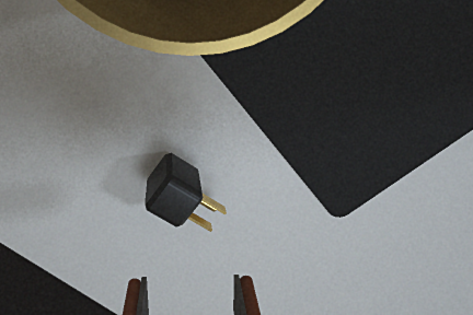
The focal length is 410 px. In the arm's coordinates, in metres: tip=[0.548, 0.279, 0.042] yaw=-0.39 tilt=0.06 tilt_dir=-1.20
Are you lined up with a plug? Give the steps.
Plug: pixel (177, 193)
Where the gripper would land: (183, 200)
Offset right in the image: about -0.003 m
Offset up in the image: about 0.004 m
Image right, in the arm's axes = (cos(yaw), sin(yaw)) = (cos(-0.39), sin(-0.39)) = (0.925, -0.380)
Image up, in the arm's axes = (-sin(yaw), cos(yaw)) = (0.380, 0.925)
Move = offset right * image right + offset up * image up = -0.003 * (0.925, -0.380) + 0.004 * (0.380, 0.925) = (-0.001, 0.005) m
Goal = tip + move = (0.548, 0.279) + (-0.001, 0.005) = (0.547, 0.284) m
Length of the move = sqrt((-0.001)^2 + 0.005^2) = 0.005 m
Lined up (within 0.02 m)? 0.005 < 0.02, so yes
